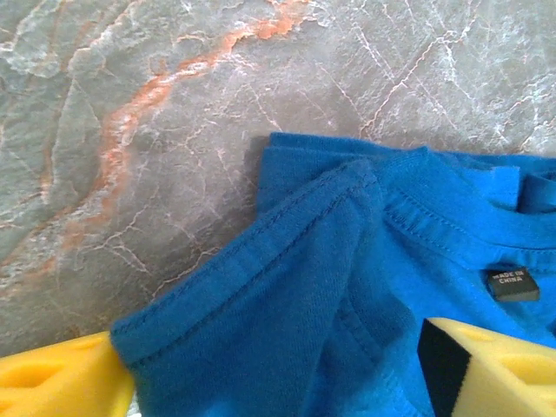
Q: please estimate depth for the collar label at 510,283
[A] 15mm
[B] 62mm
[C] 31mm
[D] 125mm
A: [D] 125mm
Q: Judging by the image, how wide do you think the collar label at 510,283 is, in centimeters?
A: 1.1cm
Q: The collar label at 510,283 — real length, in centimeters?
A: 1.8cm
